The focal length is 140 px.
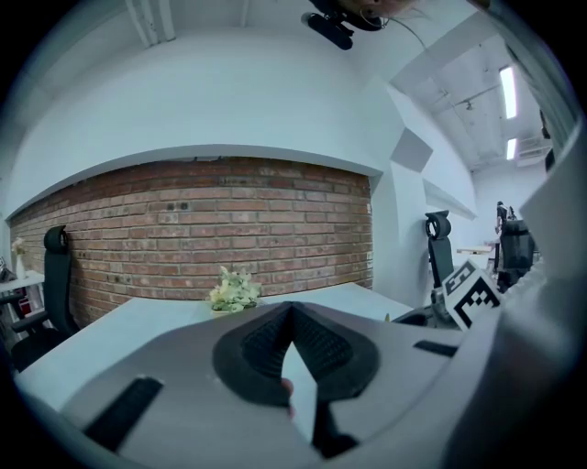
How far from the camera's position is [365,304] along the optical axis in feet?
1.627

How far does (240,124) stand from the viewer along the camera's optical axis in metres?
0.472

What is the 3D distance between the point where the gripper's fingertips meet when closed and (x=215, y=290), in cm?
45.0

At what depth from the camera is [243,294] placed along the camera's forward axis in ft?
1.491

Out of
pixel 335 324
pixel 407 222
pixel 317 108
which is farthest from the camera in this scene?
pixel 407 222

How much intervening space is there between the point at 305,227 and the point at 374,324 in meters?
0.635

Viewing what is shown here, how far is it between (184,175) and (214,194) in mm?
184

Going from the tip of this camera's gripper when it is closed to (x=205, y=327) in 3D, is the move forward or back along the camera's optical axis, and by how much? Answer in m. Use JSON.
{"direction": "back", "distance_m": 0.049}

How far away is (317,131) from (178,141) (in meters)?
0.622

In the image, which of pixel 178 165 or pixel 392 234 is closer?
pixel 178 165

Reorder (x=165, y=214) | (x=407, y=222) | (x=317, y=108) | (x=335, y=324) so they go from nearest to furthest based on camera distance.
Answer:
1. (x=335, y=324)
2. (x=165, y=214)
3. (x=317, y=108)
4. (x=407, y=222)

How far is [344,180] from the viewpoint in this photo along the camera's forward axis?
0.774 m

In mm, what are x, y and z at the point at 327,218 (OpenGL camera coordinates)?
(188, 86, -733)

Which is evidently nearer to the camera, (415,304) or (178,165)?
(178,165)

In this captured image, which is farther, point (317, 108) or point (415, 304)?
point (415, 304)

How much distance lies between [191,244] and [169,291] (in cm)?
26.2

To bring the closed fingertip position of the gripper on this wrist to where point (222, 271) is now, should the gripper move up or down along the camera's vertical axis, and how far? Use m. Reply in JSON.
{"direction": "down", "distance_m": 0.086}

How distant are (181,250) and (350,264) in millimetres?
885

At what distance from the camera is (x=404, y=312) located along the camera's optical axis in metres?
0.384

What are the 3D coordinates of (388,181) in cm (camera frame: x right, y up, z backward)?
(55.6, 30.8, -68.7)

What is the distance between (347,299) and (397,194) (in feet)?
2.075

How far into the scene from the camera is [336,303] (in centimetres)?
53.2

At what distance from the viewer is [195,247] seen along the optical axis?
1.772 ft

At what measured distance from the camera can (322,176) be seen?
0.730 m

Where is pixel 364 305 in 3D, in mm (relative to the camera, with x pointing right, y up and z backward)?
(289, -290, -489)

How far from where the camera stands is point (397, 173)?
2.189 ft

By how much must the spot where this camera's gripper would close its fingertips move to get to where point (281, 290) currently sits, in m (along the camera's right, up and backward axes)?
(-0.067, -0.224, -0.536)
